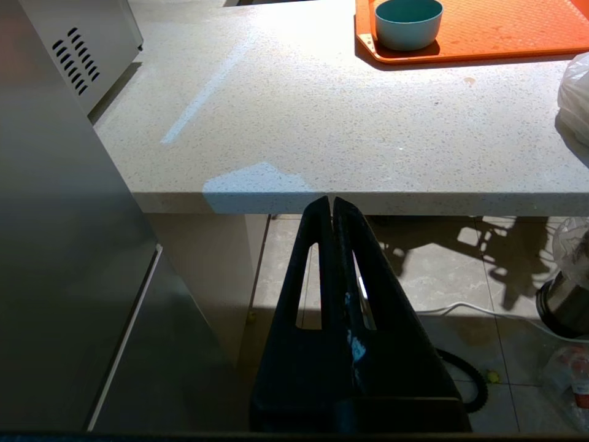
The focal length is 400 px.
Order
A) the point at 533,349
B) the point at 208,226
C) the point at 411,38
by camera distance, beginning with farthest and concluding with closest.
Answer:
the point at 533,349
the point at 208,226
the point at 411,38

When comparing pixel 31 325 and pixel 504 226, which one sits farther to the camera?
pixel 504 226

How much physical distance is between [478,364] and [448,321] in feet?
0.477

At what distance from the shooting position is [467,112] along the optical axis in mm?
539

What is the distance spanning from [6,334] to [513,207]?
49.0 centimetres

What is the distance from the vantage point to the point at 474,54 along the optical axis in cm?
60.9

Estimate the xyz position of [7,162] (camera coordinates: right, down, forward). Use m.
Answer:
(-0.195, -0.040, 0.270)

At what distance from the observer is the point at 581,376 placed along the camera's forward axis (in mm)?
946

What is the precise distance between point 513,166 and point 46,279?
0.485 metres

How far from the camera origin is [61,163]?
323 millimetres

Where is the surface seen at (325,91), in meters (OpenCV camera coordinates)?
(0.048, -0.198, 0.611)

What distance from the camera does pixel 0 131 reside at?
264 millimetres

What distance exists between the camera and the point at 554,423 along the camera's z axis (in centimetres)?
96.2

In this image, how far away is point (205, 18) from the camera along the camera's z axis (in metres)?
0.858

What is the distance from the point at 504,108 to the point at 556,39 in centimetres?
22.4

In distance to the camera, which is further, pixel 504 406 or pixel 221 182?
pixel 504 406

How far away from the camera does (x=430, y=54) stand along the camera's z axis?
64.3 cm
